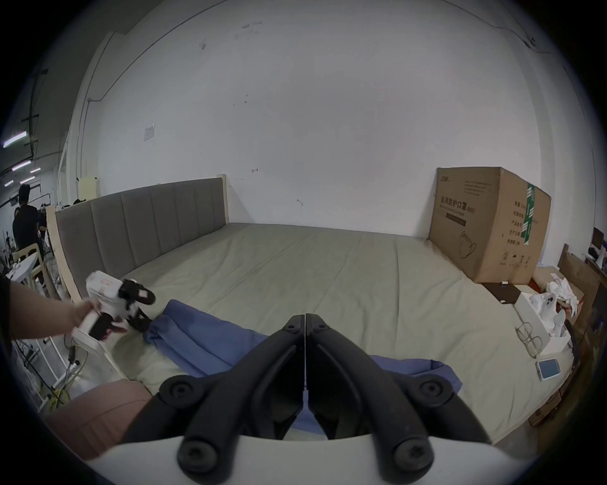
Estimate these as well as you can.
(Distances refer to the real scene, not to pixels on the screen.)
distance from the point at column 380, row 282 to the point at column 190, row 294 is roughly 63 centimeters
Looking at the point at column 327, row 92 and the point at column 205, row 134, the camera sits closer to the point at column 327, row 92.
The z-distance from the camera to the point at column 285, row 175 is 116 centimeters.
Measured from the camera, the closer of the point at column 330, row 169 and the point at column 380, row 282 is the point at column 380, row 282.
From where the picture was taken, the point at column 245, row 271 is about 64 centimeters away.
